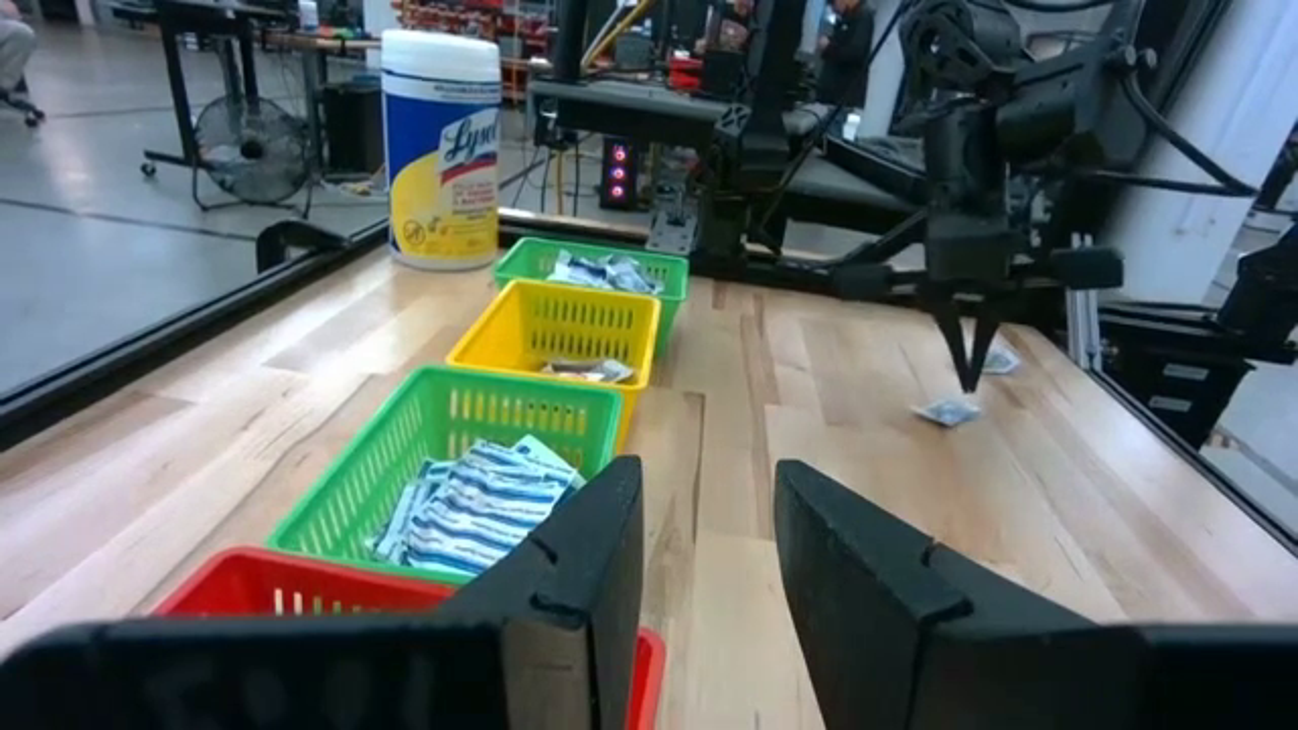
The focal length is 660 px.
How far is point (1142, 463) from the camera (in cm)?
49.1
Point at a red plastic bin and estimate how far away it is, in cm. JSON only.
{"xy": [254, 580], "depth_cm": 22.8}
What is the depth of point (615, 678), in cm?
7.9
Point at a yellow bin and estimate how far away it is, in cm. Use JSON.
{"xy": [548, 321], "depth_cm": 51.4}
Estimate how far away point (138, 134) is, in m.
3.596
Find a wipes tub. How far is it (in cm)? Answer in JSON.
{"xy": [439, 67], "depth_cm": 57.6}
